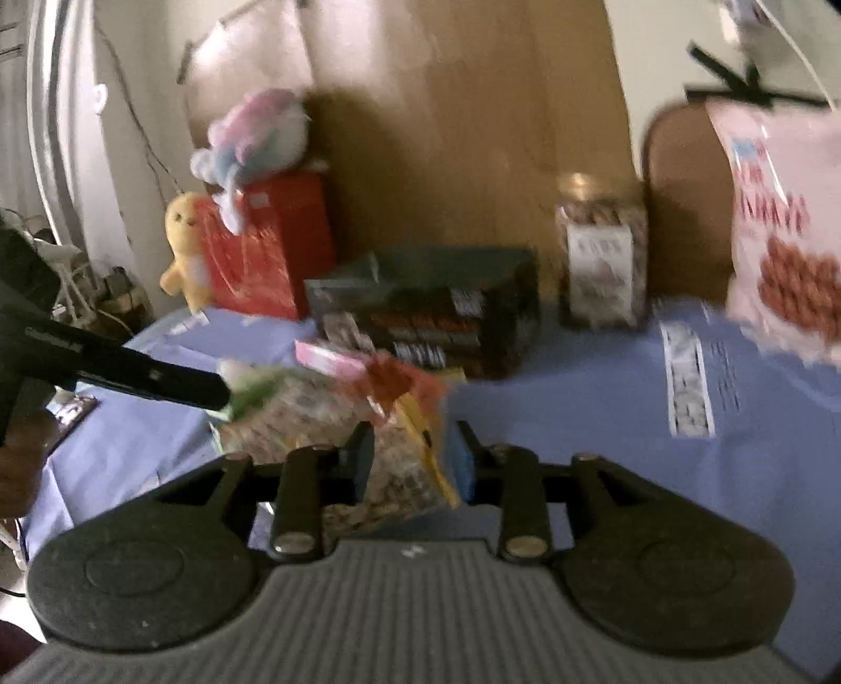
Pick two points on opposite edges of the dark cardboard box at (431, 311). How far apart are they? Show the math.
Real span ≈ 22.2 cm
Endpoints: (311, 311), (539, 312)
Span in the image = √((539 - 311)² + (312 - 311)²) = 228 px
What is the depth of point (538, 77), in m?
0.346
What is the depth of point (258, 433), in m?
0.249
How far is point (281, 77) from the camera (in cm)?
48.7
